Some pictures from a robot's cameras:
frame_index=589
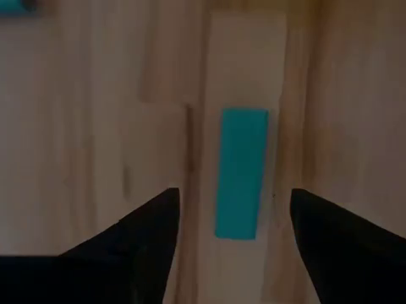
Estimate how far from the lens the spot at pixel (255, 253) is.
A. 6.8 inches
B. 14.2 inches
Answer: A
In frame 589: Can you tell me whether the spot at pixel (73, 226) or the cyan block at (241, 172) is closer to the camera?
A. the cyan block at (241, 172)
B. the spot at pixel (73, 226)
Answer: A
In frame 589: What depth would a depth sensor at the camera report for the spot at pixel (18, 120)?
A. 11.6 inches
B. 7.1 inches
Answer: B
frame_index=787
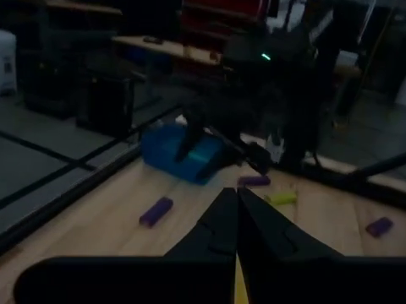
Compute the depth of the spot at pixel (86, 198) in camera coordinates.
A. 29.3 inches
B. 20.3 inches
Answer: B
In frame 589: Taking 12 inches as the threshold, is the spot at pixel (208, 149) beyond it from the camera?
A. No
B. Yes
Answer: A
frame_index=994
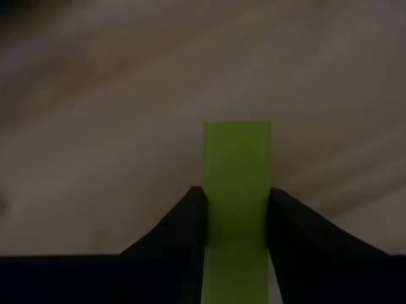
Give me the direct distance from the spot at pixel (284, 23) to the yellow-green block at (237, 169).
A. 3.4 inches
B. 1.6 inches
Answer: A
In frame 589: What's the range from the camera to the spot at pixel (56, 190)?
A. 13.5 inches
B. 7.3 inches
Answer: B
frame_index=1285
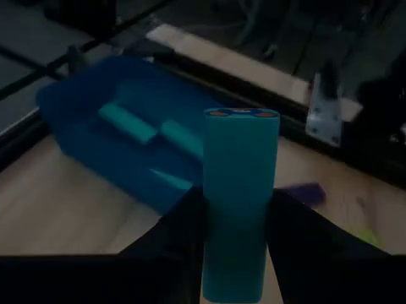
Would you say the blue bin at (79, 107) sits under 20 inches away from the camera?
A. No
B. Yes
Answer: B
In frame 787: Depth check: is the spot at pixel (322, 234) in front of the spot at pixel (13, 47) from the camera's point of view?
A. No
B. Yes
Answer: B
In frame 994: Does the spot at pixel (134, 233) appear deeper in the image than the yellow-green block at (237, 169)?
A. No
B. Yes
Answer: B
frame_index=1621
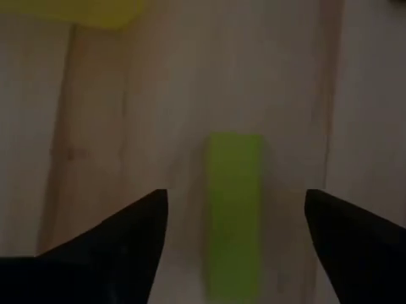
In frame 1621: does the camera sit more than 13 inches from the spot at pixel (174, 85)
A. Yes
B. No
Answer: B
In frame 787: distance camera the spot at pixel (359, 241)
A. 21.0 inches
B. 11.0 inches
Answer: A
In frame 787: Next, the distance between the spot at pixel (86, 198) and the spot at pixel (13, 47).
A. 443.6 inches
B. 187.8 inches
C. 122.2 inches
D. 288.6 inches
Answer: C
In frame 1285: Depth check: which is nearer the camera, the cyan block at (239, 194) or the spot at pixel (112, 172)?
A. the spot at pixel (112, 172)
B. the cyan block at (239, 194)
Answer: B
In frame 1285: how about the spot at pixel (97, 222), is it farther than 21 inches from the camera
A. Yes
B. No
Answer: B
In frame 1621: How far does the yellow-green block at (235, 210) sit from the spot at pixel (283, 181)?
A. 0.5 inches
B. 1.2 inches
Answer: B
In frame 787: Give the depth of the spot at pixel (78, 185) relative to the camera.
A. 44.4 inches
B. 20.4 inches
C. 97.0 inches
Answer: B
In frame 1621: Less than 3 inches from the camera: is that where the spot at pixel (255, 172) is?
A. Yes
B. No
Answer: B
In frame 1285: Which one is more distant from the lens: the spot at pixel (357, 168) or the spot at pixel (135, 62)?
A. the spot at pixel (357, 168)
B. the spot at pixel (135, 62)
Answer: A
